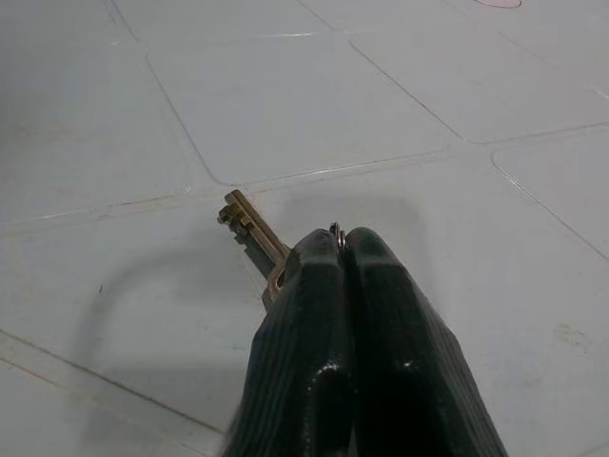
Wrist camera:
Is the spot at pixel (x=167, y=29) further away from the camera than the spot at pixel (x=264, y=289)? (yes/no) yes
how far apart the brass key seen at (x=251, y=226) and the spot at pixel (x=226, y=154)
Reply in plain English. 0.04 meters
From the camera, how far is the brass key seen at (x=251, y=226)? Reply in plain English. That's 0.12 meters.
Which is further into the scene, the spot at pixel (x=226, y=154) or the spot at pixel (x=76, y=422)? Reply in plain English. My answer is the spot at pixel (x=226, y=154).
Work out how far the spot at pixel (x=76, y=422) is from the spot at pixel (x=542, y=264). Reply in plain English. My estimate is 0.14 meters.
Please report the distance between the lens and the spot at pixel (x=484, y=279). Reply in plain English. The depth is 0.12 meters.
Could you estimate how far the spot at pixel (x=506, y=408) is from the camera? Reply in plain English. Roughly 0.10 meters from the viewpoint.
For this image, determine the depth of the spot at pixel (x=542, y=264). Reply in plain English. Estimated at 0.13 meters.
